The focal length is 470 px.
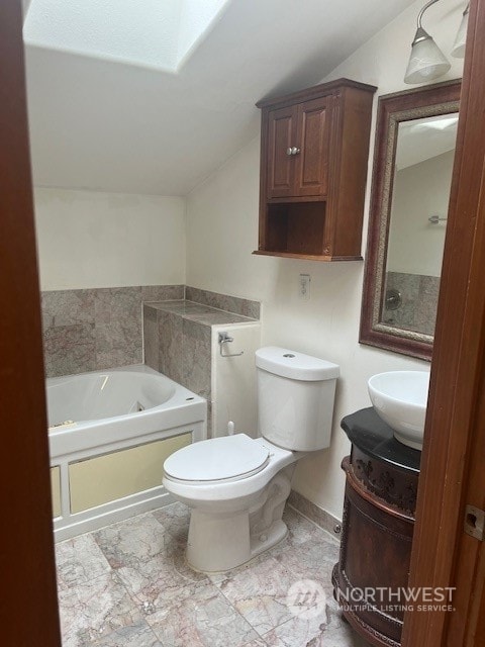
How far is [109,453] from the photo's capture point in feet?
7.91

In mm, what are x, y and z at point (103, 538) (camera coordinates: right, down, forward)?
(-689, 1065, 2328)

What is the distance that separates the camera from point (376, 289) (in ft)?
6.57

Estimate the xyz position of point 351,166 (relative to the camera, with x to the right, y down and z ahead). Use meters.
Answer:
(0.45, -0.65, 1.93)

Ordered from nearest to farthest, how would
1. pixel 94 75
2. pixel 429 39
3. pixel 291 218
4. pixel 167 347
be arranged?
pixel 429 39
pixel 94 75
pixel 291 218
pixel 167 347

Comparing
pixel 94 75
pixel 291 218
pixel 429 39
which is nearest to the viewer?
pixel 429 39

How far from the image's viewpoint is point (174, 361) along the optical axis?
2.96 meters

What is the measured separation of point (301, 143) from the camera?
2025 millimetres

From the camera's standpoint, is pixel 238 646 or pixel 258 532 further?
pixel 258 532

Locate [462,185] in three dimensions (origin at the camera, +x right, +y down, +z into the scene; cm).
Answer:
(35, -22, 75)

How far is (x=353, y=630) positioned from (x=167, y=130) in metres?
2.40

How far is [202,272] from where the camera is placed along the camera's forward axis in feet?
10.5

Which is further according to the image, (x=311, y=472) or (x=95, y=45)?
(x=311, y=472)

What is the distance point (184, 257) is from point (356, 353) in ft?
5.50

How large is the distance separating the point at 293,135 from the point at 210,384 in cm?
134

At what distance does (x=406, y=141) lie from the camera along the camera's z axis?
72.6 inches

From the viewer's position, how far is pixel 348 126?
1880 mm

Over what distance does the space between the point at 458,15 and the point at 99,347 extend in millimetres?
2599

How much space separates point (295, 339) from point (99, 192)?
158cm

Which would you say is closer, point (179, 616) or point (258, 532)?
point (179, 616)

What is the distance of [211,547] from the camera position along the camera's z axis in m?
2.09

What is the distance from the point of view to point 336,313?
2221 millimetres

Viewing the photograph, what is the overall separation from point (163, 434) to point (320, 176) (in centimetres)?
157
